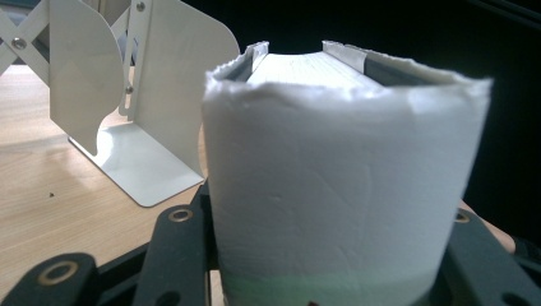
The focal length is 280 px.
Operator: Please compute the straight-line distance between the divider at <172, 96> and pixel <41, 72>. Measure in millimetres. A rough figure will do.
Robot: 121
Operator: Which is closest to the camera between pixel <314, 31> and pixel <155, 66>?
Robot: pixel <155, 66>
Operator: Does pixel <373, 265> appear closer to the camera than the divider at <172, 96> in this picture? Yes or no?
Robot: Yes
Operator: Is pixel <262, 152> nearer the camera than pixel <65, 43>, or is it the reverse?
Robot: pixel <262, 152>
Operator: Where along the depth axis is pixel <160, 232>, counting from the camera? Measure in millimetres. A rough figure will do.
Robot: 71
